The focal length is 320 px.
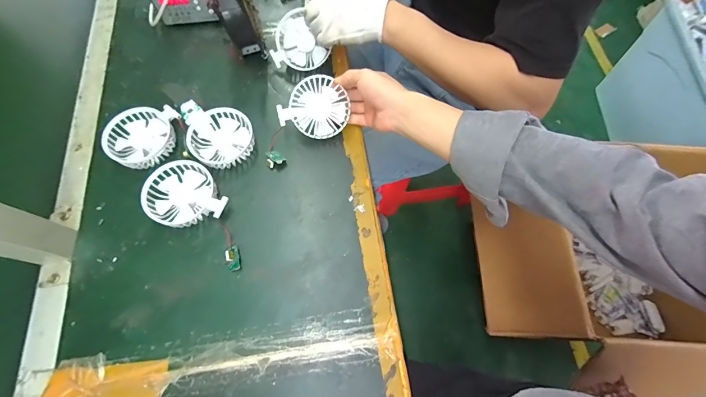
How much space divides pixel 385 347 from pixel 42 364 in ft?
1.30

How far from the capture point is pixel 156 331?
1.255ft

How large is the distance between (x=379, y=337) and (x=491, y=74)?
362 millimetres

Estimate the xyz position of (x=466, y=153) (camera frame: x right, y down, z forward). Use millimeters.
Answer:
(128, -51, 363)

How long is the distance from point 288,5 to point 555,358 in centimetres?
107.7

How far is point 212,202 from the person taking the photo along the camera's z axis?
421mm

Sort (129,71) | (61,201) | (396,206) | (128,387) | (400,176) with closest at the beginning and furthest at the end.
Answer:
(128,387) → (61,201) → (129,71) → (400,176) → (396,206)

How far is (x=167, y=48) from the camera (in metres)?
0.56

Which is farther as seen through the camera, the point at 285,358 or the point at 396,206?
the point at 396,206

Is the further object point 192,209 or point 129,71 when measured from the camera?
point 129,71

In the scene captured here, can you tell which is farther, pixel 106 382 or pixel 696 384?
pixel 696 384

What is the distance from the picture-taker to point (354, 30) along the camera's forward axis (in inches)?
17.56

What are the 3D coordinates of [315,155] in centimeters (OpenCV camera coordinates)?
(-5.7, -6.5, 48.0)

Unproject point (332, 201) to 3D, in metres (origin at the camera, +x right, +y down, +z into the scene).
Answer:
(-0.029, 0.004, 0.452)

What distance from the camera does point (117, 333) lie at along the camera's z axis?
0.38 m

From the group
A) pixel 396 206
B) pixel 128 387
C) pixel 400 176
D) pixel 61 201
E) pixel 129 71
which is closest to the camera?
pixel 128 387

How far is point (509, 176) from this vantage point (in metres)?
0.34

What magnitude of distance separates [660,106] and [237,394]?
1.50 metres

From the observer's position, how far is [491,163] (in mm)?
347

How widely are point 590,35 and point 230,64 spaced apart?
65.11 inches

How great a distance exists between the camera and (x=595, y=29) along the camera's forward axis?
4.849 feet

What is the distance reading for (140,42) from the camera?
55.7cm

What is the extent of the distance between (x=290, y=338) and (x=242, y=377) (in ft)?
0.22
